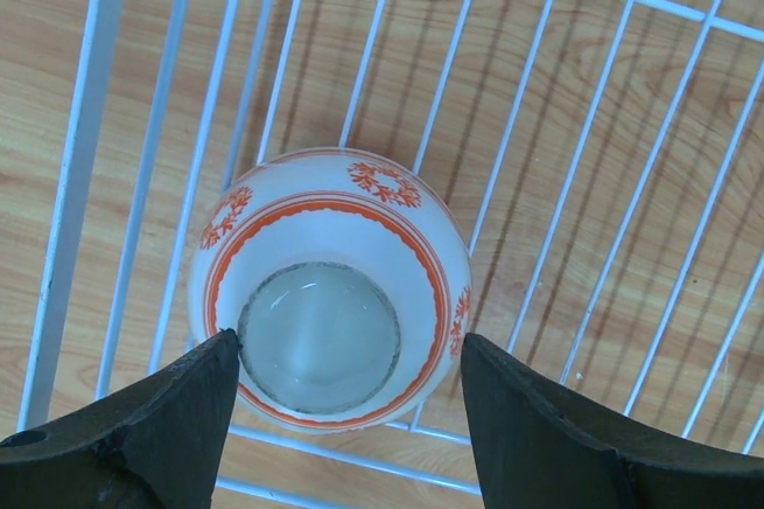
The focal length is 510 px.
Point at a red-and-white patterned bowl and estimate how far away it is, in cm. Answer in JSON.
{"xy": [329, 267], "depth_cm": 13.6}
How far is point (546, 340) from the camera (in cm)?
24.1
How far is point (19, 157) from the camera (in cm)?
22.1
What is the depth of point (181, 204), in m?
0.226
